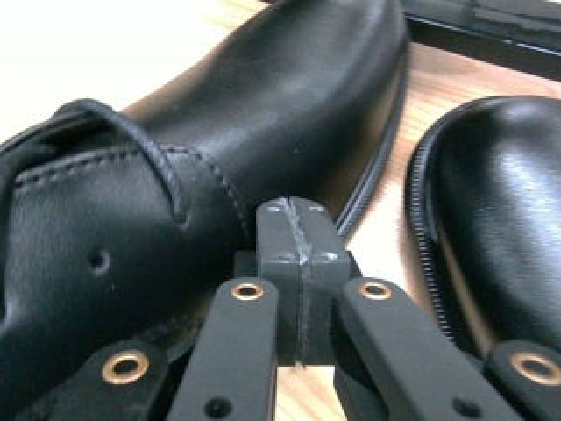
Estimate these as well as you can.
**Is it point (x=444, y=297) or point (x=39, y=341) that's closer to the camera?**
point (x=39, y=341)

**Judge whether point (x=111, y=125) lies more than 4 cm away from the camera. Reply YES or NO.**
YES

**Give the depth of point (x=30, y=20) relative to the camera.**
26.0 cm

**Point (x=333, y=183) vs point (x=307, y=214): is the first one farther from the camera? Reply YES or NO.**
YES

